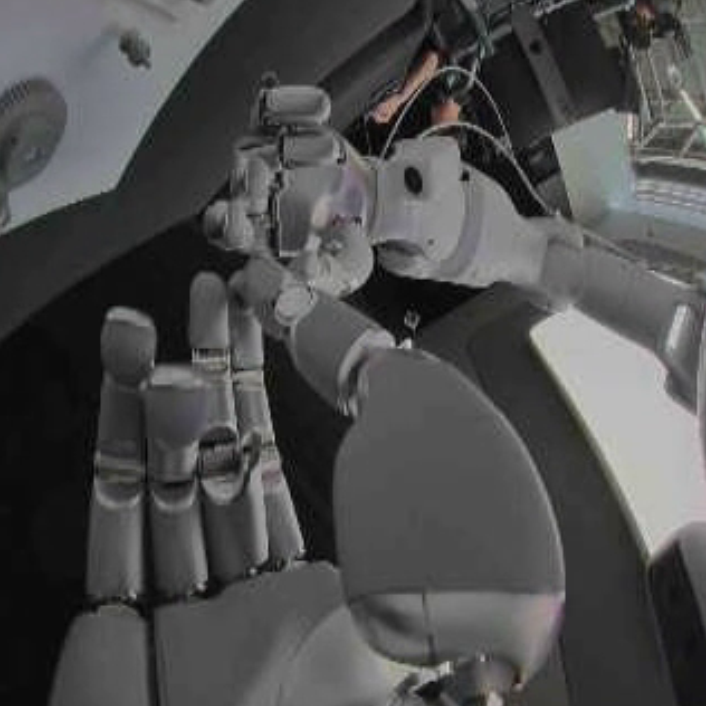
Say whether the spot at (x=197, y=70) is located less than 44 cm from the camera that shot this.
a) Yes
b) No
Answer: a
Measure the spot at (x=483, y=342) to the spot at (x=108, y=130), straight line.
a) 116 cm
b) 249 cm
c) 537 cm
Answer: b
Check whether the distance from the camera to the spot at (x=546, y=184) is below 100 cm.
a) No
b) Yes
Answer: a
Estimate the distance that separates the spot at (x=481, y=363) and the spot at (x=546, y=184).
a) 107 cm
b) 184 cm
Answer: b
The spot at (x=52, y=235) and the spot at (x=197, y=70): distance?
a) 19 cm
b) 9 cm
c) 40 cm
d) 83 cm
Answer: a
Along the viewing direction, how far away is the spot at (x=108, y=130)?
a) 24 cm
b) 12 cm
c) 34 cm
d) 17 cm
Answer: d
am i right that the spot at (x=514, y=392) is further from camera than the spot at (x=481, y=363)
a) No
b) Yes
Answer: a
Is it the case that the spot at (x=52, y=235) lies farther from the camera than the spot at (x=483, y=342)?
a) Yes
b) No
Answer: b
